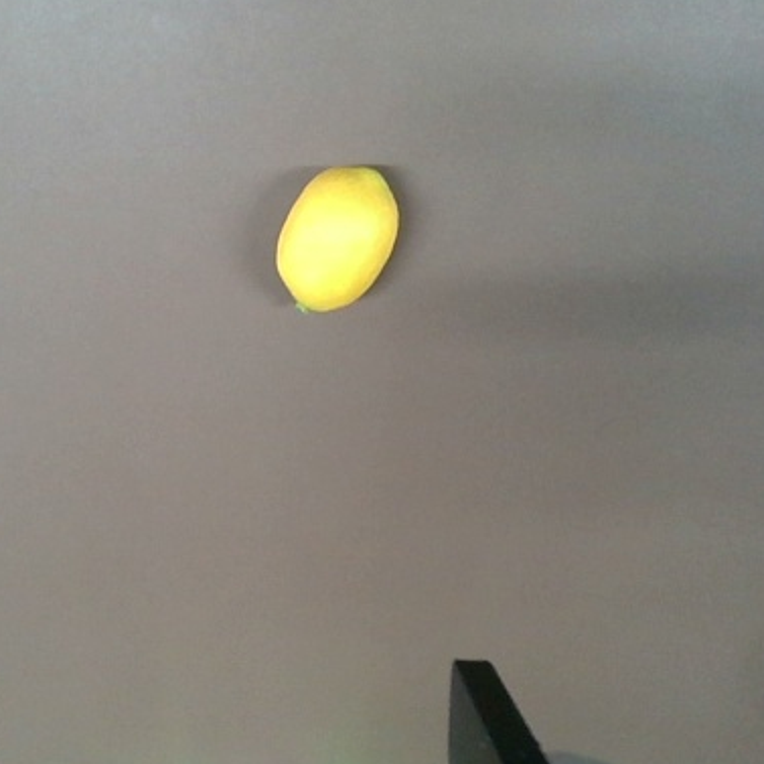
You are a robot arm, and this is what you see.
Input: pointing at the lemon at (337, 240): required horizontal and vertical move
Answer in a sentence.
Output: The end effector points straight at the lemon at (337, 240) after shifting 0.05 m to the right and 0.13 m up.
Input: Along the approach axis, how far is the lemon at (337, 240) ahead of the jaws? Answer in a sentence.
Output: In the gripper's forward direction, the gap from the tips to the lemon at (337, 240) measures 0.28 m.
